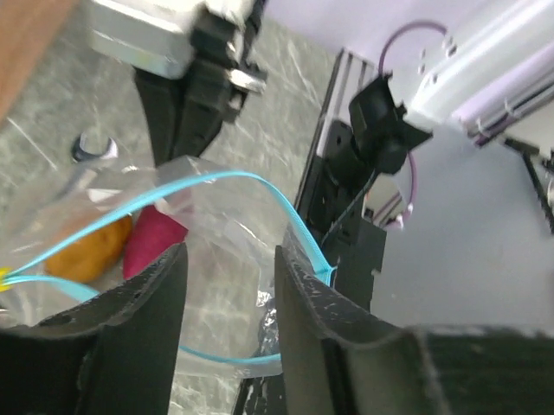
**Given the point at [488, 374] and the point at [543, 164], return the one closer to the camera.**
the point at [488, 374]

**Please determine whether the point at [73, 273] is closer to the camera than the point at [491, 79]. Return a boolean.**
true

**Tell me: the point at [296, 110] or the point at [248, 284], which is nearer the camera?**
the point at [248, 284]

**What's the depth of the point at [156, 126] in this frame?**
23.4 centimetres

